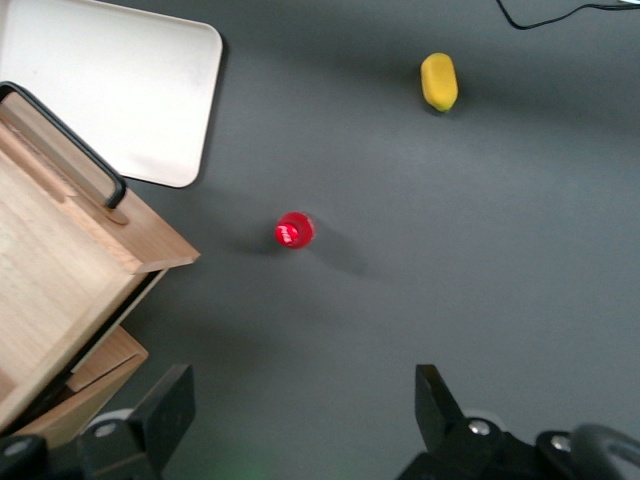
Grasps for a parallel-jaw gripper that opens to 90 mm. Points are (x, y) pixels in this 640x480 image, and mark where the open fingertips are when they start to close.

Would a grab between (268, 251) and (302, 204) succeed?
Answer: Yes

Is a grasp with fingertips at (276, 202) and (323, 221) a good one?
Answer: No

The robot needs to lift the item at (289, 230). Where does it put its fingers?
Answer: [[285, 211], [304, 250]]

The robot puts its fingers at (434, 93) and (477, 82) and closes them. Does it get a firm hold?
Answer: No

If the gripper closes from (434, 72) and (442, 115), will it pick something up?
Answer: No

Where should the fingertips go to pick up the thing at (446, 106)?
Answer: [[410, 98], [461, 70]]

